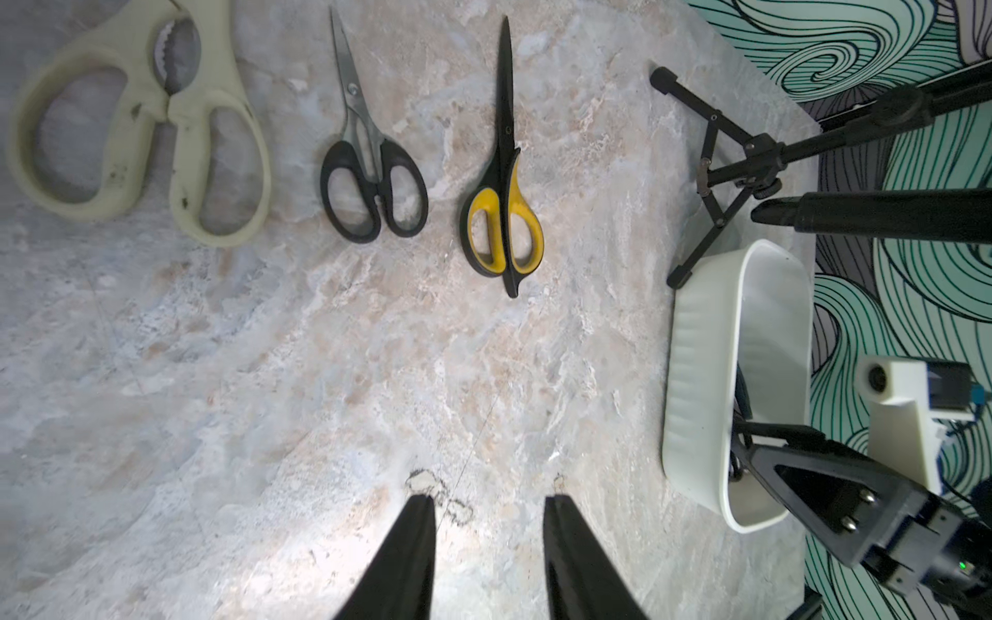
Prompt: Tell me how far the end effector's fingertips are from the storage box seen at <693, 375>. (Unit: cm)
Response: about 29.1 centimeters

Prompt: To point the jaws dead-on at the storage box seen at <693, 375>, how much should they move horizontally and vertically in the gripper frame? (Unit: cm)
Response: right: 18.7 centimeters, down: 10.2 centimeters

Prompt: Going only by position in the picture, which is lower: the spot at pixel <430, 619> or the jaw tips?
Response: the spot at pixel <430, 619>

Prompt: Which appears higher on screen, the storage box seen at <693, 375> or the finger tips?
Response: the storage box seen at <693, 375>

